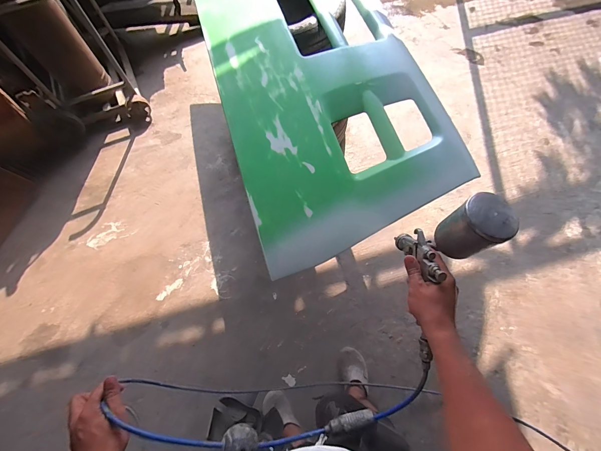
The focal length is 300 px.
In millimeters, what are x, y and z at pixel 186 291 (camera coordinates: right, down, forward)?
(-543, 316, 1409)

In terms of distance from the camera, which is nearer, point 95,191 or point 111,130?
point 95,191

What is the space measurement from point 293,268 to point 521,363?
1176 millimetres

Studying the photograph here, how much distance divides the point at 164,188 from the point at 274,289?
2.772ft

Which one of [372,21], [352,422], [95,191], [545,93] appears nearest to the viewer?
[352,422]

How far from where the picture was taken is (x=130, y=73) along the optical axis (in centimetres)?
201.7

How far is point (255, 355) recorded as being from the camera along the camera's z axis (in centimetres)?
130.1

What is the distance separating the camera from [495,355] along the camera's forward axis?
1.289 metres

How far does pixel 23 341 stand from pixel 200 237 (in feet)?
2.792

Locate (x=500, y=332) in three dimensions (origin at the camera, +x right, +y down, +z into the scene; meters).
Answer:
(0.898, 0.482, 1.328)

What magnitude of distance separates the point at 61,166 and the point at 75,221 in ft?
1.384

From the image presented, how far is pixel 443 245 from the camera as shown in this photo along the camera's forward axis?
0.492 meters

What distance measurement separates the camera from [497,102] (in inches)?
73.03

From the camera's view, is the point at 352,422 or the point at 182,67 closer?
the point at 352,422

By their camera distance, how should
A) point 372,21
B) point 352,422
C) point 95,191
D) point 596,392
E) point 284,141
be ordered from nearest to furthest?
point 352,422 < point 284,141 < point 372,21 < point 596,392 < point 95,191

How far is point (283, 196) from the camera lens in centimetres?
83.1

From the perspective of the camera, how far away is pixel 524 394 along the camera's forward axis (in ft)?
4.039

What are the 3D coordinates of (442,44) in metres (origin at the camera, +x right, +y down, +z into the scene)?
(1.012, -1.286, 2.108)

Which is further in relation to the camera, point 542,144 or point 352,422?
point 542,144

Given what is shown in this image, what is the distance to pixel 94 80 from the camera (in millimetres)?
1766

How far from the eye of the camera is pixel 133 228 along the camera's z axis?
5.106ft

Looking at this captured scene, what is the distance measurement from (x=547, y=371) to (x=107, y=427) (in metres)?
1.592

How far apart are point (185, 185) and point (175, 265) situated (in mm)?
466
